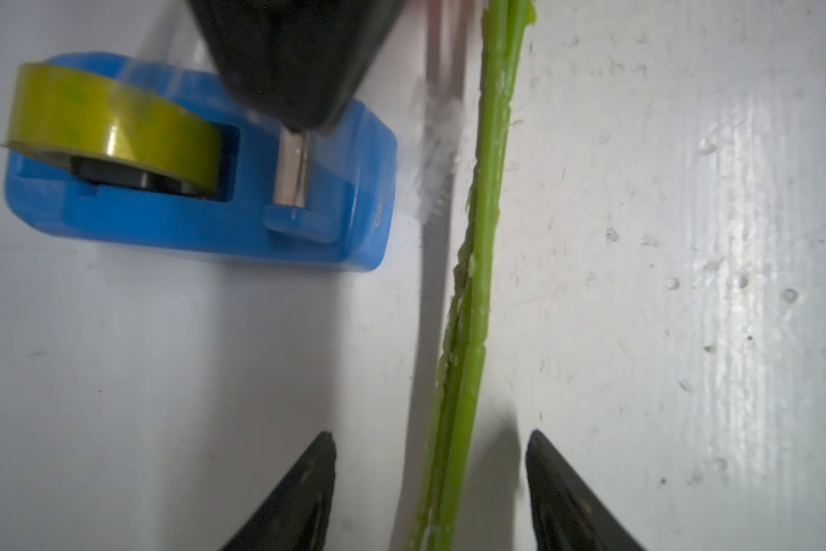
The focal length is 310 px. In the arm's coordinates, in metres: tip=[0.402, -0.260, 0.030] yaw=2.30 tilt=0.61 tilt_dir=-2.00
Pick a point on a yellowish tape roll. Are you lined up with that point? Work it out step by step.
Yellowish tape roll: at (78, 113)
Going straight down, the gripper lands at: (436, 430)
Gap right in the picture ≈ -0.075 m
Gap up in the picture ≈ 0.086 m
Picture right, in the arm's axes = (cos(yaw), sin(yaw)) = (cos(2.30), sin(2.30)) = (-0.666, 0.746)
Picture up, in the arm's axes = (-sin(yaw), cos(yaw)) = (-0.746, -0.666)
Move = gap right × picture right + gap up × picture up = -0.075 × (-0.666, 0.746) + 0.086 × (-0.746, -0.666) = (-0.014, -0.113) m
New position = tip + move = (0.402, -0.260) + (-0.014, -0.113) = (0.388, -0.373) m
Distance to move = √((-0.014)² + (-0.113)²) = 0.114 m
Lined up (within 0.02 m)? 0.114 ≥ 0.02, so no
